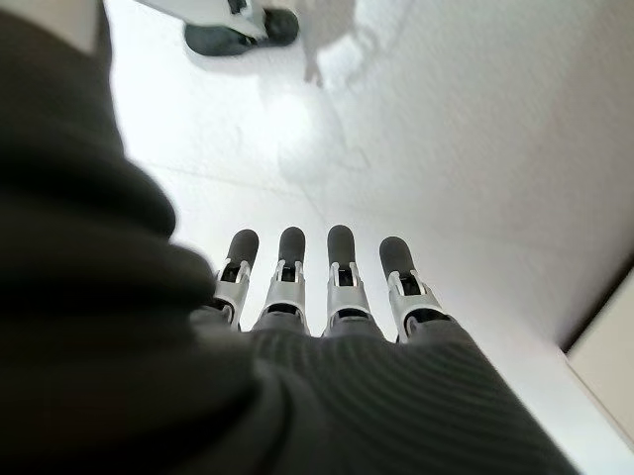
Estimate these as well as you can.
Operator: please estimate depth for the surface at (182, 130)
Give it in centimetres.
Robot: 55.9cm
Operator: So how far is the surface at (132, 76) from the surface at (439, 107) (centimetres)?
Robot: 55.2cm
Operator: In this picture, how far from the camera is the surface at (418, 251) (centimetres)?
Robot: 65.3cm
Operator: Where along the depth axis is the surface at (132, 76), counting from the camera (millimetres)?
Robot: 521mm
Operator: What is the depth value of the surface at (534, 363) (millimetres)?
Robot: 788mm
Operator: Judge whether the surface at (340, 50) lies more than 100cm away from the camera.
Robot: no
